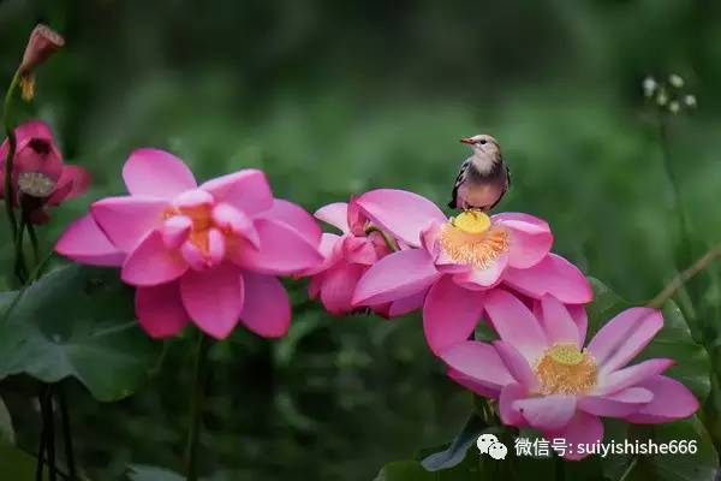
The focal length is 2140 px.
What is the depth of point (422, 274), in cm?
212.8
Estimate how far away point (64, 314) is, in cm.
217.0
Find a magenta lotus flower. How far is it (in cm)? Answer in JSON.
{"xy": [197, 245], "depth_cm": 203.7}
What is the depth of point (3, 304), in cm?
216.8
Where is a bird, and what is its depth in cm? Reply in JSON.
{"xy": [481, 176], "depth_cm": 219.5}
